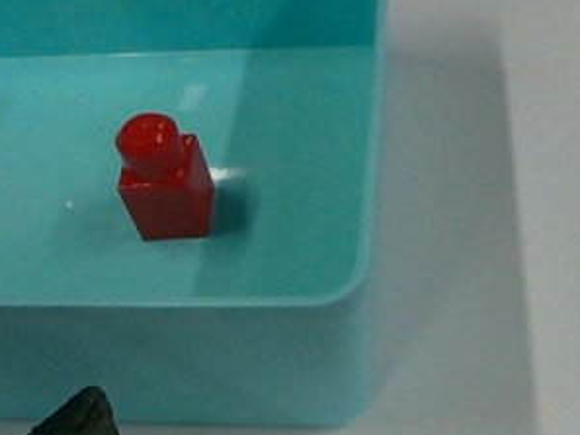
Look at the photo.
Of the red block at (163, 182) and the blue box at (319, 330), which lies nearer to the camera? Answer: the blue box
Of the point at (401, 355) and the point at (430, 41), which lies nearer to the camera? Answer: the point at (401, 355)
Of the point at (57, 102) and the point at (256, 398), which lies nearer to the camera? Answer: the point at (256, 398)
